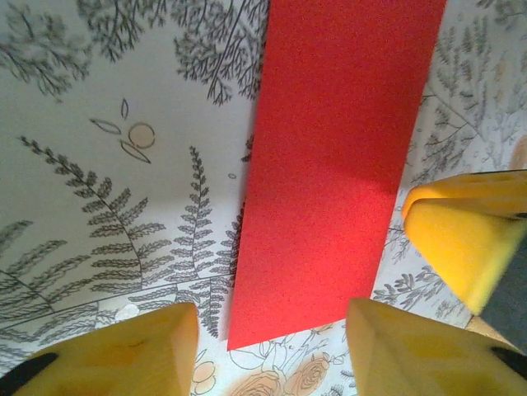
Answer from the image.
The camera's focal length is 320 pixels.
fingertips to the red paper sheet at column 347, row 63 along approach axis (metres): 0.070
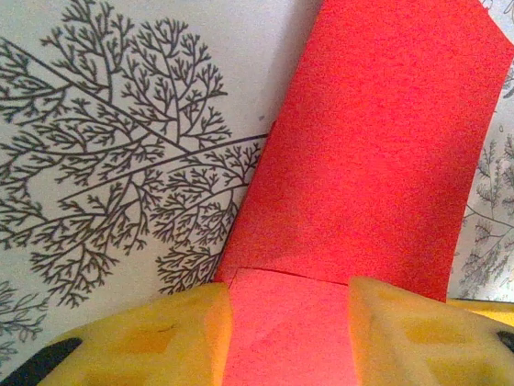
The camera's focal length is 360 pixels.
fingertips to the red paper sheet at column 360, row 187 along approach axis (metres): 0.028
